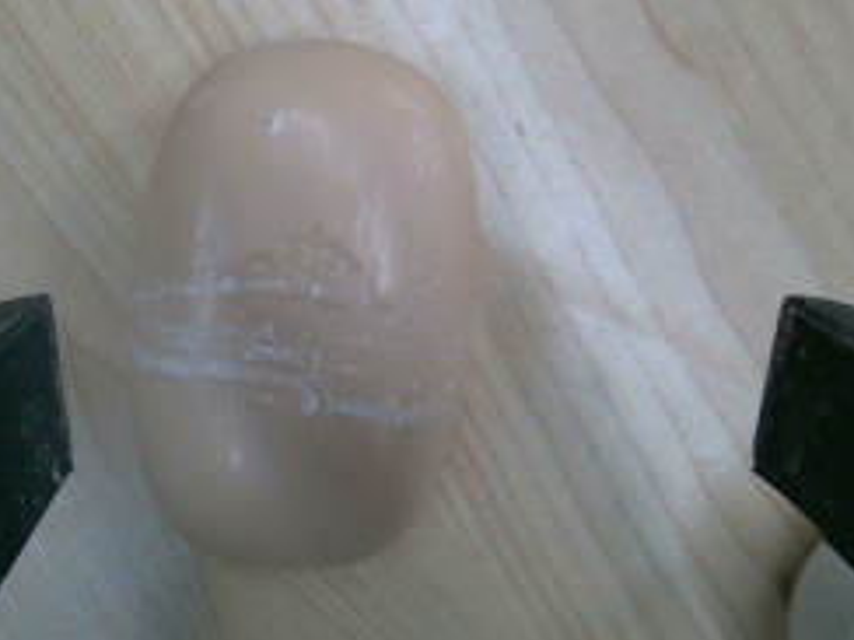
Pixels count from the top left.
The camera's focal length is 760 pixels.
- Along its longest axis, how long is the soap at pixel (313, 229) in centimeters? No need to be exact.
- Roughly 9 centimeters.
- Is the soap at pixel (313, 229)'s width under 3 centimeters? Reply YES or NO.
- NO.
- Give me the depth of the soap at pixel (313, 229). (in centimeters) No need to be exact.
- Roughly 12 centimeters.
